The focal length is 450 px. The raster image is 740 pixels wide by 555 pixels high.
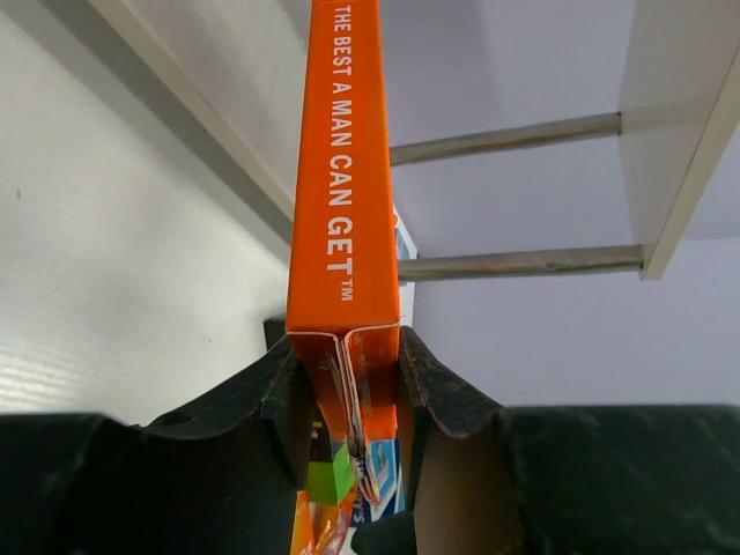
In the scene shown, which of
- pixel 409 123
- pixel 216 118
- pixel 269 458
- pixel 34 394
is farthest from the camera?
pixel 409 123

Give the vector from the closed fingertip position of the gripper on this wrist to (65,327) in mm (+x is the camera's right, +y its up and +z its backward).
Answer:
(-159, -7, -90)

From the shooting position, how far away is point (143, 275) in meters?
0.290

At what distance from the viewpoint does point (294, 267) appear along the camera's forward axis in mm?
105

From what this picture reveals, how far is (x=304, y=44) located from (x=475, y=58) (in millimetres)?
256

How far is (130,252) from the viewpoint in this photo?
0.281 meters

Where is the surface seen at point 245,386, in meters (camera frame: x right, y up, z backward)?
(-0.026, -0.021, -0.092)

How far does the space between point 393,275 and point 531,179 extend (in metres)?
0.686

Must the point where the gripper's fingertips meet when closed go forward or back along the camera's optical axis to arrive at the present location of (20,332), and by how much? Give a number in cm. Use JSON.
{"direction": "forward", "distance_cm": 6.8}

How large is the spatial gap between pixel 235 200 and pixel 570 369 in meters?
0.668

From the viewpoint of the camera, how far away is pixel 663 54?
316 millimetres

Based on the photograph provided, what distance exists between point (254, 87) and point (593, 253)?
12.78 inches

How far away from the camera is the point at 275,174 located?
1.077 feet

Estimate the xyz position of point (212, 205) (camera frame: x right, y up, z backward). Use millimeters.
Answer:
(-127, 62, -356)

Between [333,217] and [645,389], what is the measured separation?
814 mm

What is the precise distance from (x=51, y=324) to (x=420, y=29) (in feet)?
1.571

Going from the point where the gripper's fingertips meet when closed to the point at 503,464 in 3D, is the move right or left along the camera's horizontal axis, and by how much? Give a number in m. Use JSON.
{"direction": "right", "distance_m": 0.017}

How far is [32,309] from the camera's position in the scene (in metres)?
0.224

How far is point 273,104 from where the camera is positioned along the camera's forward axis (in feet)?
1.083

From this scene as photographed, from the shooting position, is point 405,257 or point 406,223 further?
point 406,223

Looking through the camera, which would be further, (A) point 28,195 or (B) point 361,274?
(A) point 28,195

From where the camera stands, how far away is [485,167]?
0.707 meters

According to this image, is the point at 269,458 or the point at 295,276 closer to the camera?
the point at 269,458

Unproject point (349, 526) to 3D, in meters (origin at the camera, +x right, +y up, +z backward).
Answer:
(-0.028, -0.286, -0.530)

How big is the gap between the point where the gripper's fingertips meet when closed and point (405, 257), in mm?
661

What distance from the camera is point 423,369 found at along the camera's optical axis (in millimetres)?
101

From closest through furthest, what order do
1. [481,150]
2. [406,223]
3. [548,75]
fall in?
1. [481,150]
2. [548,75]
3. [406,223]
